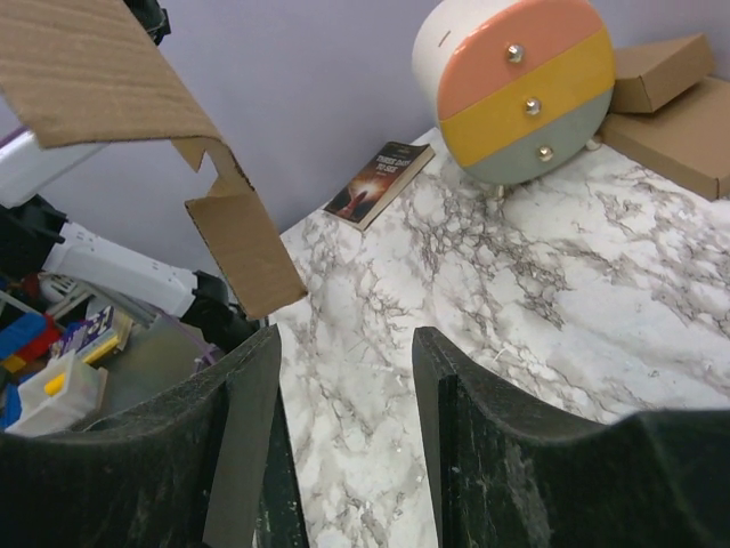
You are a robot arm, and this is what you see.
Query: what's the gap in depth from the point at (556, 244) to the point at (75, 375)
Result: The point at (75, 375) is farther by 11.9 inches.
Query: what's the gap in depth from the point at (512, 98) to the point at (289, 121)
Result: The point at (289, 121) is farther by 12.2 inches.
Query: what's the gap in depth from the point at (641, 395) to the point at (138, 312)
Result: The point at (138, 312) is farther by 22.5 inches.
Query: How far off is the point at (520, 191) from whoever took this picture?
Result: The point at (520, 191) sits about 27.0 inches away.
